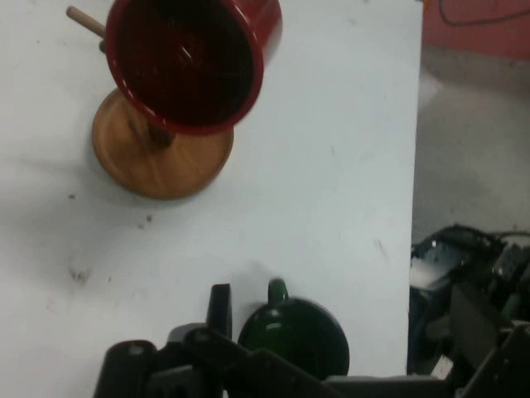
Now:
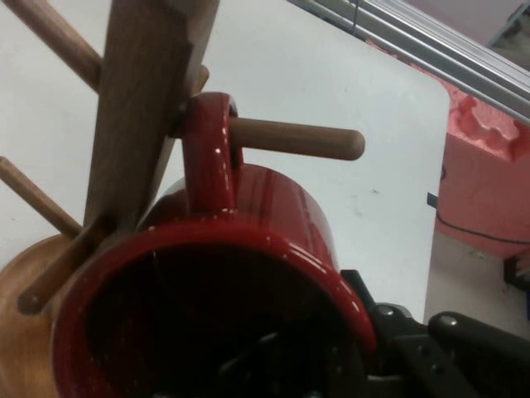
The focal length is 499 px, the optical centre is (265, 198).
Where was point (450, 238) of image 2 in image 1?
[488, 54]
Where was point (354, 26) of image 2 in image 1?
out of view
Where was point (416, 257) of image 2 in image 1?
[406, 43]
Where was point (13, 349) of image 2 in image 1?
[118, 157]
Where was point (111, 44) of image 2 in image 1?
out of view
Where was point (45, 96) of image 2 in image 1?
out of view
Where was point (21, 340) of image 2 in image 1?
[121, 151]
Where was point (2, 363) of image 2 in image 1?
[114, 166]
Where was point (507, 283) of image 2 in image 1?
out of view
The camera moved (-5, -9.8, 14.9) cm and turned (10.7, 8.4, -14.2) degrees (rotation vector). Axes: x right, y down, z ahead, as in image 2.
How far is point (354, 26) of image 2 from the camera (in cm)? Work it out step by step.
Match in image 1: out of view, so can't triangulate
Depth ≈ 85.8 cm
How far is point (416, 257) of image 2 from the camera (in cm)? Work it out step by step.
Match in image 1: (406, 43)
Lens distortion: small
With the camera's turn undone = (406, 43) rotated by (-10.7, -8.4, 14.2) degrees = (347, 171)
Shift in y = 171 - 257 = -86 px
Pixels from centre = 171 - 198 = -27 px
Depth = (focal length * move down - pixels from centre * move ahead) / shift = (499 * (-9.8) - (-27) * 14.9) / (-86) = (-4890.2 - (-402.3)) / (-86) = -4487.9 / (-86) = 52.2 cm
